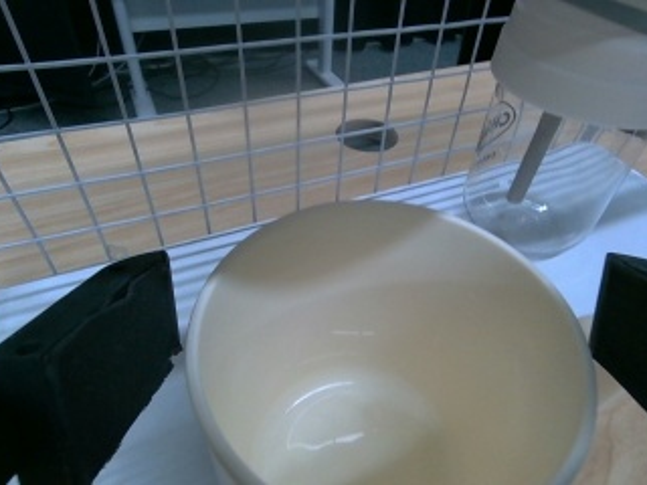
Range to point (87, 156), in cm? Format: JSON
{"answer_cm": 30.4}

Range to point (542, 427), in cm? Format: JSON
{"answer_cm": 9.8}

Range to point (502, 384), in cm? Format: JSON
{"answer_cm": 11.7}

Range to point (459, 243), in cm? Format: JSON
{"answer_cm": 12.1}

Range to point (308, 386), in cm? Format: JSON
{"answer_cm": 14.2}

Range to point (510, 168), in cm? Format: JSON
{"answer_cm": 20.4}

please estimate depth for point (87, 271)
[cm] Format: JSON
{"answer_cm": 21.6}

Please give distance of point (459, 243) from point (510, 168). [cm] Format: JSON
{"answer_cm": 10.2}

